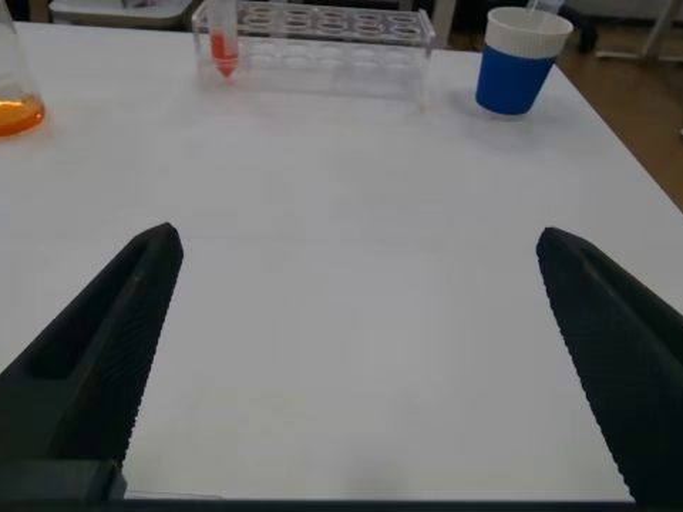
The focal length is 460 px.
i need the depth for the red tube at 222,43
0.467 m.
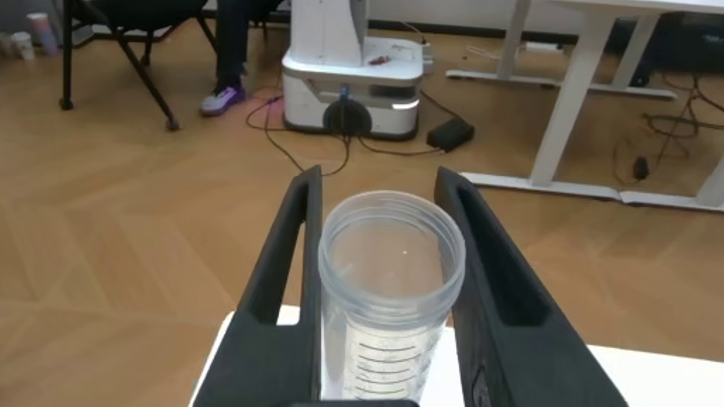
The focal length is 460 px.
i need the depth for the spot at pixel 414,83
1.806 m.
